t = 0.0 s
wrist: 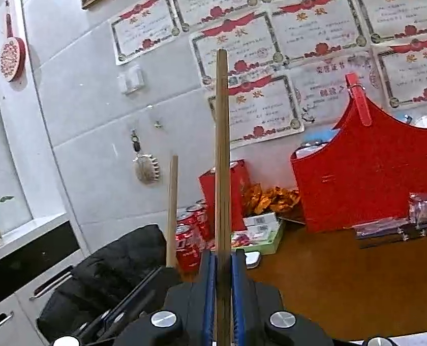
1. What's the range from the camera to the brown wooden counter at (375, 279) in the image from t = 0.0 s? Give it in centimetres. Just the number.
49.2
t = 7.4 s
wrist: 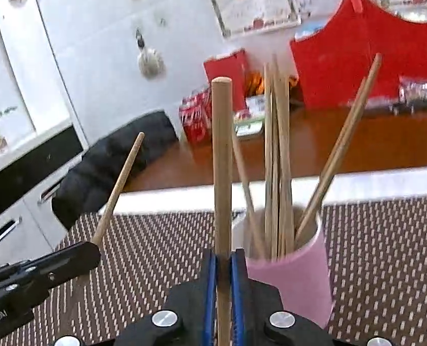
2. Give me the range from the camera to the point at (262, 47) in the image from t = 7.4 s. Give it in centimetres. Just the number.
99.0
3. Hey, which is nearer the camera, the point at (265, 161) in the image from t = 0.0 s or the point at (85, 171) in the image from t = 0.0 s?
point at (265, 161) in the image from t = 0.0 s
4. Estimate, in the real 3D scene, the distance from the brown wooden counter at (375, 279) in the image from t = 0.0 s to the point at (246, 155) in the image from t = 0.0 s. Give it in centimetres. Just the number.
59.5
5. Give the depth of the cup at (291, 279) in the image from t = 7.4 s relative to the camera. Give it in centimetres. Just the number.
21.6
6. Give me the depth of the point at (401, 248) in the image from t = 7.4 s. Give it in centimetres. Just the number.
30.2
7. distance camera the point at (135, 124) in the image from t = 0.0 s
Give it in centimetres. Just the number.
113.3
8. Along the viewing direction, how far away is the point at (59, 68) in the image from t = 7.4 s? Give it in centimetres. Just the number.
132.6
